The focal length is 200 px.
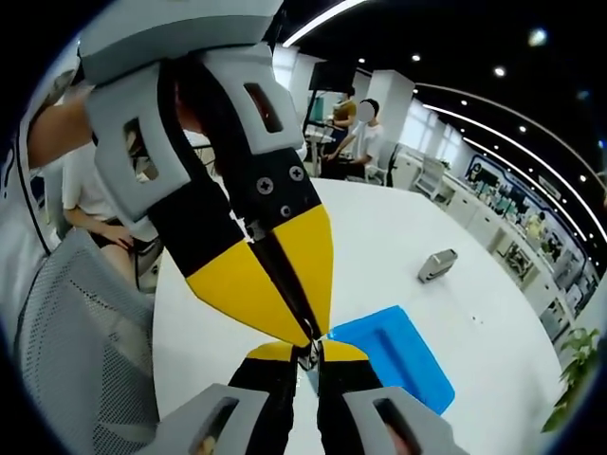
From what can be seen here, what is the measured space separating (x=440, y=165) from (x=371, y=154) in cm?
116.0

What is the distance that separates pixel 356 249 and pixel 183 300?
345mm

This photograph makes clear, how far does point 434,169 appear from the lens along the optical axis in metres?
2.16

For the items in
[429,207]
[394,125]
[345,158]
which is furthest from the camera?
[394,125]

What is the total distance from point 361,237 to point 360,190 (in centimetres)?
34.3

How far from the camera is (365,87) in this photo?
11.031ft

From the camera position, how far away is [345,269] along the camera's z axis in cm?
36.8

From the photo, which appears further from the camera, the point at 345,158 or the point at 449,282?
the point at 345,158

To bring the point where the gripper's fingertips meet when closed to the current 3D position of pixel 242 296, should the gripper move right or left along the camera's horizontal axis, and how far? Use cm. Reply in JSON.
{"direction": "left", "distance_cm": 2.3}

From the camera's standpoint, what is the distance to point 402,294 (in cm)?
34.5

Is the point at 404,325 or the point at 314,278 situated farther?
the point at 404,325

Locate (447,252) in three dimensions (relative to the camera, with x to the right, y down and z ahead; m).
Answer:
(0.322, 0.025, 0.377)

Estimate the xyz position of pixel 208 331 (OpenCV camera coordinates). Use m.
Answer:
(-0.125, 0.114, 0.216)

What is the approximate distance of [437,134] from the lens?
3933 millimetres

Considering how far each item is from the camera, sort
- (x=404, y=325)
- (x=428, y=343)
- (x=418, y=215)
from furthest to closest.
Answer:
(x=418, y=215), (x=428, y=343), (x=404, y=325)

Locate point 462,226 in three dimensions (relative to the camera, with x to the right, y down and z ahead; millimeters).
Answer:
(1911, -192, 1910)

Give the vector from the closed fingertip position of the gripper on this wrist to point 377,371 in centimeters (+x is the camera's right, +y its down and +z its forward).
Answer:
(9.0, 11.0, 8.9)

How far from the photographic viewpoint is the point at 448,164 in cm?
387.9

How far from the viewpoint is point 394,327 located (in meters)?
0.25

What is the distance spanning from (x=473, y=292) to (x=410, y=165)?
270.5 cm

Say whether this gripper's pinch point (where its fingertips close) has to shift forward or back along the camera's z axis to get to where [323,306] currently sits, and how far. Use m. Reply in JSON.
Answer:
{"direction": "back", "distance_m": 0.055}

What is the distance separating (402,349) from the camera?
230 millimetres

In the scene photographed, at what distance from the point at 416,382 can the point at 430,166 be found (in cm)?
282.3

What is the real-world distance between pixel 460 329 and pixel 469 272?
0.895 ft

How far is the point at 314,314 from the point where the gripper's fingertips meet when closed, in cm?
6.6

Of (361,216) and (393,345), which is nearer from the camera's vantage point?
(393,345)

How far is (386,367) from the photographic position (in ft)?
0.72
